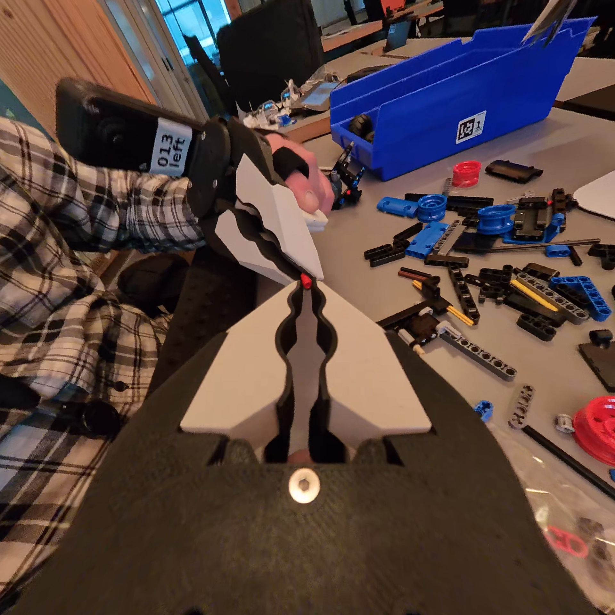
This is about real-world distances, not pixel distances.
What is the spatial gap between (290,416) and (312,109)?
0.761 meters

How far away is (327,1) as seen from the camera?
4.310m

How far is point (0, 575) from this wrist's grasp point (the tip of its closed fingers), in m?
0.255

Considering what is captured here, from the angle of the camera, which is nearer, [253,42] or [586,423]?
[586,423]

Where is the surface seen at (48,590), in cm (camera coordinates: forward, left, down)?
(4.0, 4.1, 4.4)

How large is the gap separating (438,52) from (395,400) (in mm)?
657

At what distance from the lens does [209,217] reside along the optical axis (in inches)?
8.28

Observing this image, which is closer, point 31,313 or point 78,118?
point 78,118

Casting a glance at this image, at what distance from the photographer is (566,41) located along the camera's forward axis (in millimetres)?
320

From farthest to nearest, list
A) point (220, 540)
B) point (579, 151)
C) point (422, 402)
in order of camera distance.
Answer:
point (579, 151)
point (422, 402)
point (220, 540)

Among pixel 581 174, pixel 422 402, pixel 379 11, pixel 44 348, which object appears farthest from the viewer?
pixel 379 11

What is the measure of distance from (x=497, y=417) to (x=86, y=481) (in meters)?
0.294

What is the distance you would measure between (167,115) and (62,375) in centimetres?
19.8

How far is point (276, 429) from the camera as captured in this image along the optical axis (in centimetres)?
7.2

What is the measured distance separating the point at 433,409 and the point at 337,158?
56.6cm

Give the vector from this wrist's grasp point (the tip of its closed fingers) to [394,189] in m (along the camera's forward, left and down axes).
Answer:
(0.230, -0.128, -0.160)

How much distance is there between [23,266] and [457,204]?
431 mm

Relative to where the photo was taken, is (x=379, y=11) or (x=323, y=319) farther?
(x=379, y=11)

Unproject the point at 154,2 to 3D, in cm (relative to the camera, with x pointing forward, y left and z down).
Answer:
(407.7, 241.2, -482.6)

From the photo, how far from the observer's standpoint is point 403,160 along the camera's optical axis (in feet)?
1.264

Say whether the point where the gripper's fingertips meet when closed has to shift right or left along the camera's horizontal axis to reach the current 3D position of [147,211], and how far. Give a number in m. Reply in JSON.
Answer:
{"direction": "left", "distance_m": 0.212}

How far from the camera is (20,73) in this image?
17.93 inches

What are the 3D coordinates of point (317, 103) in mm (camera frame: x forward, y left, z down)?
(678, -27, -535)

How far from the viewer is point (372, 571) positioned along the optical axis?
4.0cm

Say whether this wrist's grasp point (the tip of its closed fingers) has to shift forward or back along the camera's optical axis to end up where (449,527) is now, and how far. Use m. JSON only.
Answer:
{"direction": "back", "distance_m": 0.108}

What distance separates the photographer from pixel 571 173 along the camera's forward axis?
0.967 ft

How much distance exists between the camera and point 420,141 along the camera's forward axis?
36.9cm
